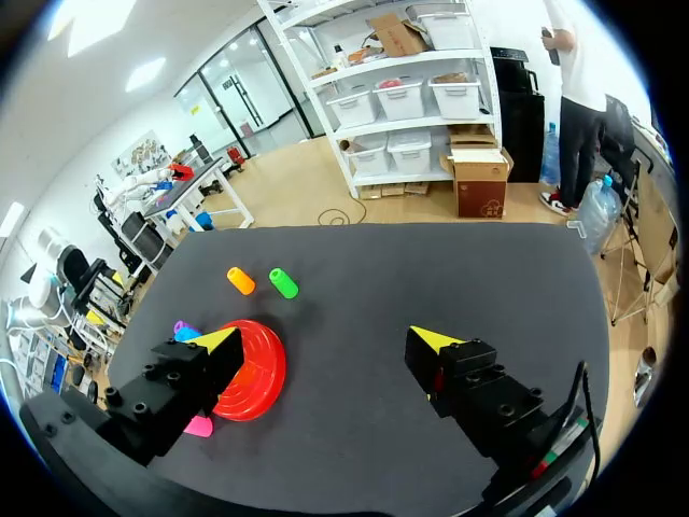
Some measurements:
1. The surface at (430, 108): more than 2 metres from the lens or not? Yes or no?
No.
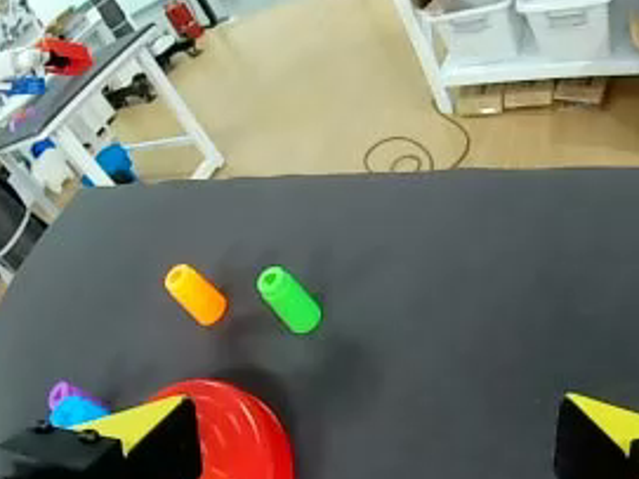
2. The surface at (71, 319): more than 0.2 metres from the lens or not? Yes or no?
Yes.
